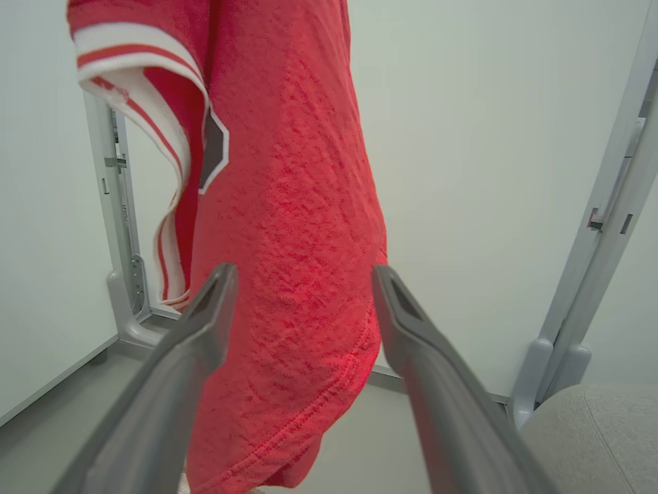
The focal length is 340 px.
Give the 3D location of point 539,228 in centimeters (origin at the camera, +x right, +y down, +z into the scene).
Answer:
(37.8, -3.4, 64.4)

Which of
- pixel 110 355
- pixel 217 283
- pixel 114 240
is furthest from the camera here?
pixel 110 355

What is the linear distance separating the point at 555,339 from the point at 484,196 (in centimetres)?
32.3

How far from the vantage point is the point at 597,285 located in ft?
2.148

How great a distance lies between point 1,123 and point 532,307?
991mm

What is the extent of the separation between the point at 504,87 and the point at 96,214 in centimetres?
82.4

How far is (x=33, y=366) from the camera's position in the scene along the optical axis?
1.926ft

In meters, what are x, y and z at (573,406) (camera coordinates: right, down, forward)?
(0.298, 0.195, 0.434)

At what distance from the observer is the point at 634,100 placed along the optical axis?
557mm

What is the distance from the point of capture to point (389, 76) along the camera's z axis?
1.997 ft

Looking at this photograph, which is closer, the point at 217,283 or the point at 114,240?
the point at 217,283

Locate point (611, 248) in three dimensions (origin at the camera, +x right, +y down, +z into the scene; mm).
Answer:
(495, 3, 632)

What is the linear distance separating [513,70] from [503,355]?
540mm

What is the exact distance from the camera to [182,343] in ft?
0.256

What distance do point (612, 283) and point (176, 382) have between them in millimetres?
794

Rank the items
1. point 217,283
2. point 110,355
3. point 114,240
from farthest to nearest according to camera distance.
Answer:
1. point 110,355
2. point 114,240
3. point 217,283

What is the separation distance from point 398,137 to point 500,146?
0.569ft

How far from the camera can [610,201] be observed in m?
0.612

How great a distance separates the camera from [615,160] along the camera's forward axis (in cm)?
59.1

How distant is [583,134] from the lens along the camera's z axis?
0.585m

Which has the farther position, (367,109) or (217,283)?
(367,109)

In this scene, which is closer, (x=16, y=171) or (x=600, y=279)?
(x=16, y=171)

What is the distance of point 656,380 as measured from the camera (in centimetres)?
68.0
